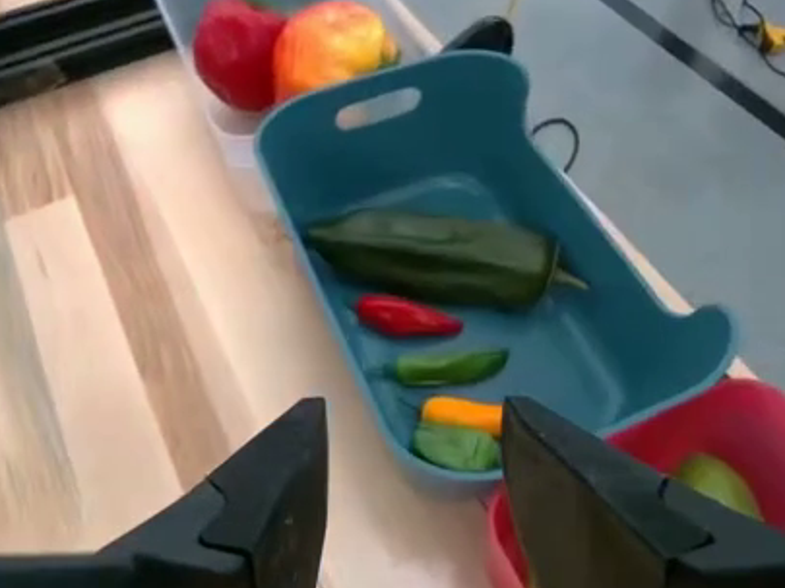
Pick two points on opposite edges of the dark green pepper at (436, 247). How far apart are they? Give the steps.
Real span ≈ 4.4 cm
Endpoints: (431, 301), (439, 216)
Span in pixels = √((439 − 431)² + (301 − 216)²) = 85 px
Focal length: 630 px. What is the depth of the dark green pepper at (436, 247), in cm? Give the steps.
Depth = focal length × real span ÷ span in pixels = 630 × 4.4 ÷ 85 = 32.6 cm
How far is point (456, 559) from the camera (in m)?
0.270
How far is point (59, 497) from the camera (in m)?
0.289
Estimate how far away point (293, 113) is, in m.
0.308
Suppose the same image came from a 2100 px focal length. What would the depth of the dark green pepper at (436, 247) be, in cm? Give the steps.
Depth = focal length × real span ÷ span in pixels = 2100 × 4.4 ÷ 85 = 108.7 cm
